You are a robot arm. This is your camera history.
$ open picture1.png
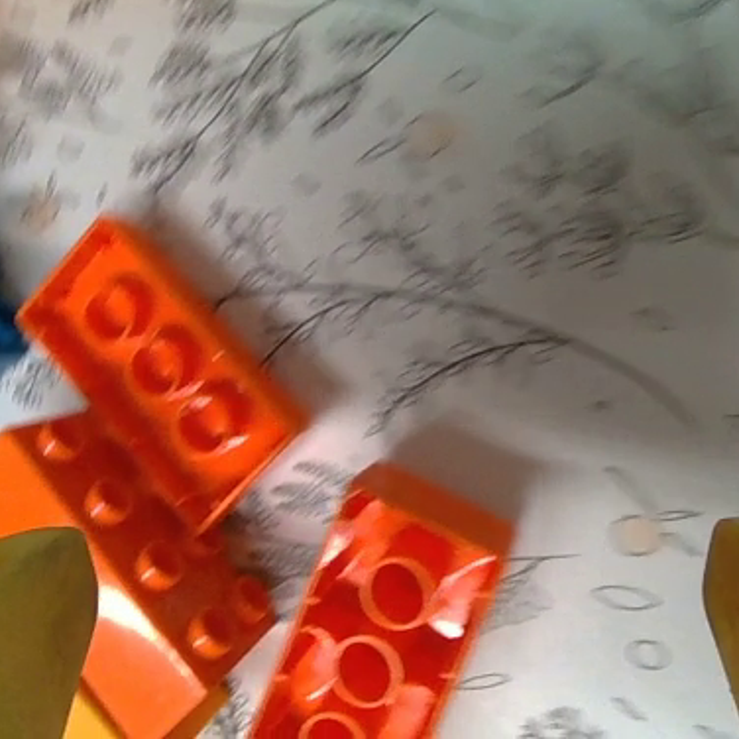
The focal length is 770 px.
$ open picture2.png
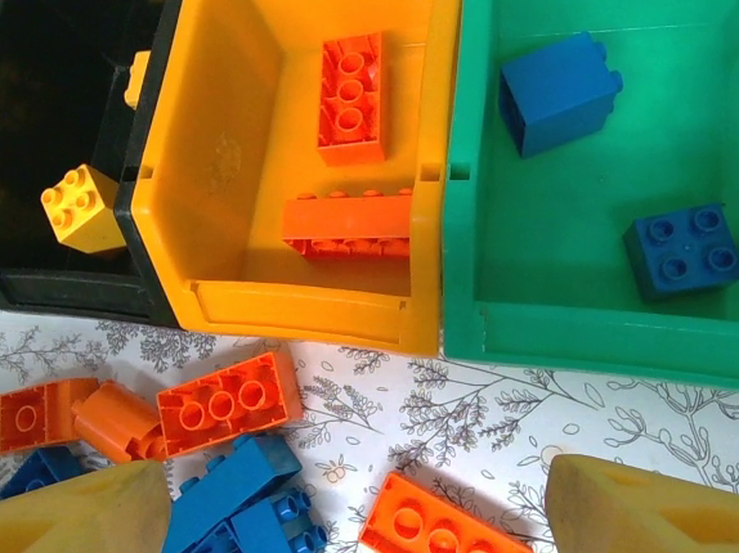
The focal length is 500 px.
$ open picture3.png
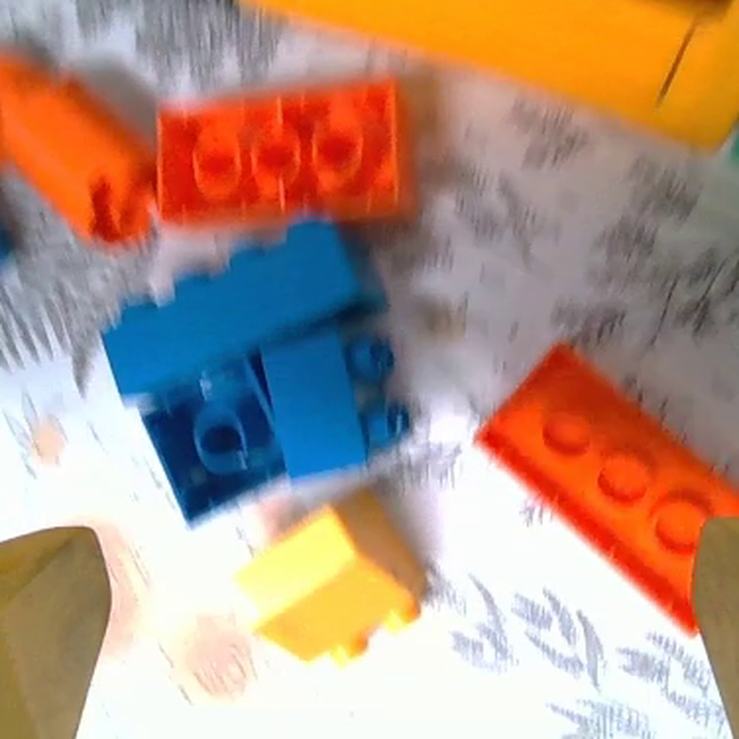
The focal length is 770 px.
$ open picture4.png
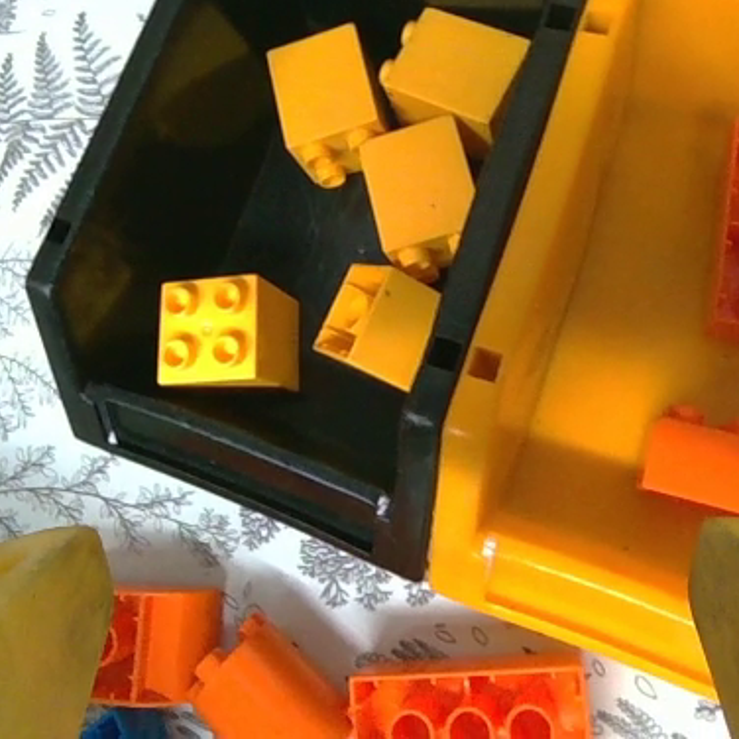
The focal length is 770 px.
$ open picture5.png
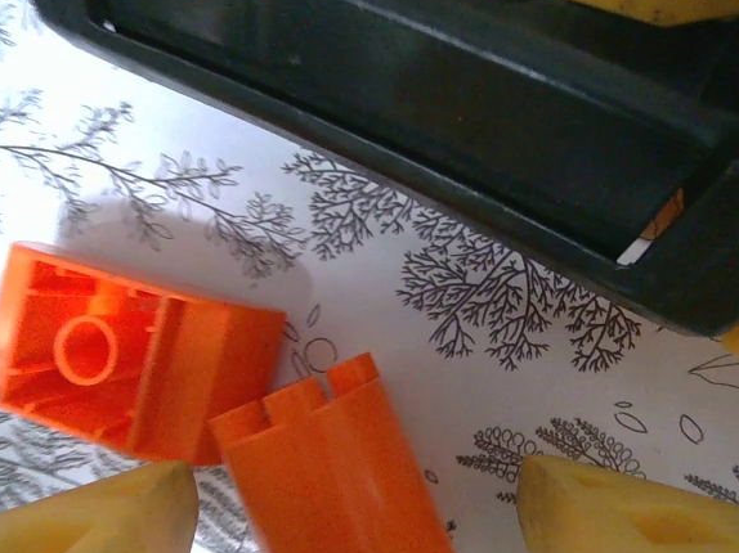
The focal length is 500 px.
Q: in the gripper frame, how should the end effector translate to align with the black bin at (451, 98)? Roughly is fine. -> The offset is 0 inches right and 3 inches up.
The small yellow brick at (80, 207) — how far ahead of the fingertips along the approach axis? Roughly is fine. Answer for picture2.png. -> 7 inches in the pointing direction.
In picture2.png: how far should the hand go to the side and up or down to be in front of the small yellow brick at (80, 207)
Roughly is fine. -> Move 5 inches left and 0 inches up to align with the small yellow brick at (80, 207).
